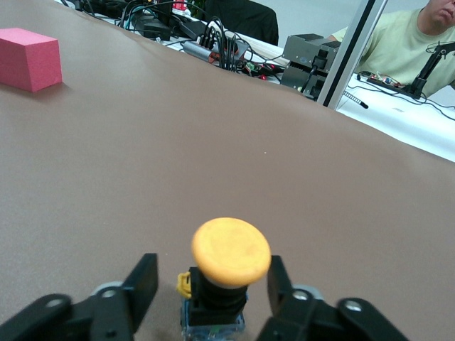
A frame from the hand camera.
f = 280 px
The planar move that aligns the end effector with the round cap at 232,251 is 1.2 centimeters right and 2.9 centimeters up.
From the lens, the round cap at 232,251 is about 12.8 centimeters away.
